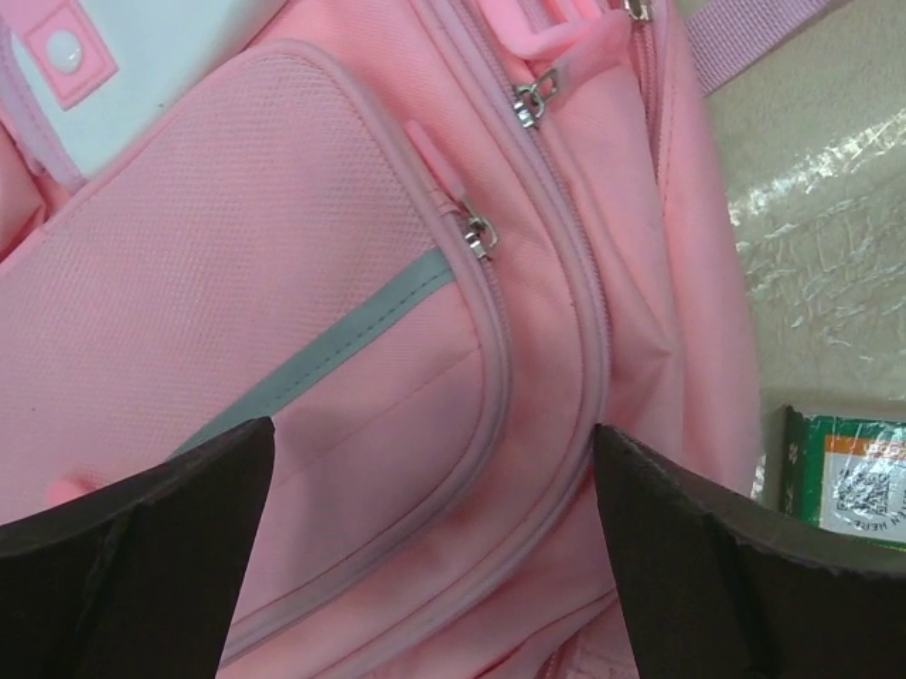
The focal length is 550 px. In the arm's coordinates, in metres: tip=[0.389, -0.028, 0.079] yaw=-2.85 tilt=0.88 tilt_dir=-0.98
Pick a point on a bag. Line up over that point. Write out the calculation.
Bag: at (426, 234)
Where the gripper would land: (437, 432)
Error right in the picture ≈ -0.003 m
Error up in the picture ≈ 0.054 m
Picture right, in the arm's axes = (cos(yaw), sin(yaw)) = (cos(-2.85), sin(-2.85)) = (-0.958, -0.287)
Picture up, in the arm's axes = (-sin(yaw), cos(yaw)) = (0.287, -0.958)
Move = error right × picture right + error up × picture up = -0.003 × (-0.958, -0.287) + 0.054 × (0.287, -0.958) = (0.018, -0.051) m
Target = tip + move = (0.389, -0.028) + (0.018, -0.051) = (0.407, -0.079) m
Distance to move = √(0.018² + (-0.051)²) = 0.054 m
Lined up before the move (within 0.02 m)? 0.054 ≥ 0.02, so no
